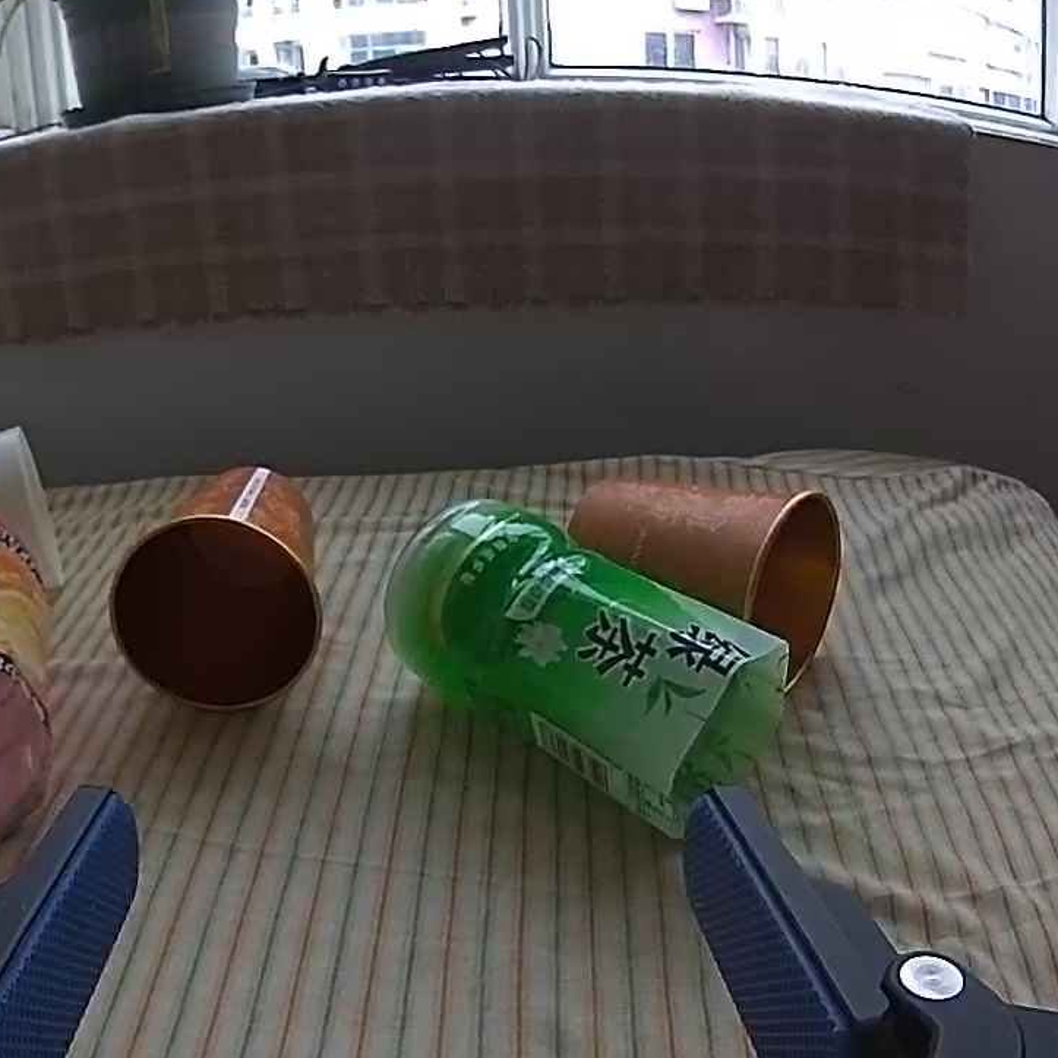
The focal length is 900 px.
Which way would a fan aimed from the green cup seen at 575,662 at the orange cup seen at 224,596 push the air, left or right as seen by the camera? -> left
From the camera's view, which side of the orange cup seen at 224,596 faces away from the green cup seen at 575,662, right or left, so a sideways reach there won't hit the green cup seen at 575,662? -> left
